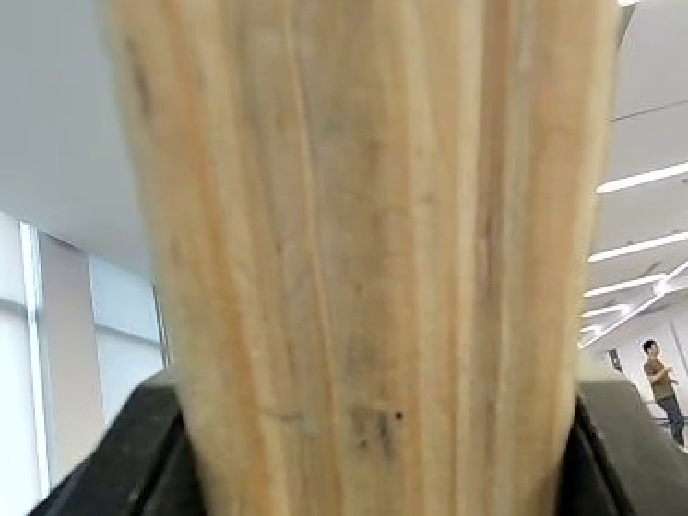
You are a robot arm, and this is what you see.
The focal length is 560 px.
* **the spot at [526, 494] distance to camera:** 6 centimeters
* **distance from camera to the leg at [355, 218]:** 6 centimeters
* **the spot at [406, 406] depth estimate:** 6 centimeters
* **the spot at [548, 260] distance from viewpoint:** 6 centimeters
* **the spot at [580, 496] camera depth:** 6 centimeters
* **the spot at [224, 472] depth:** 7 centimeters
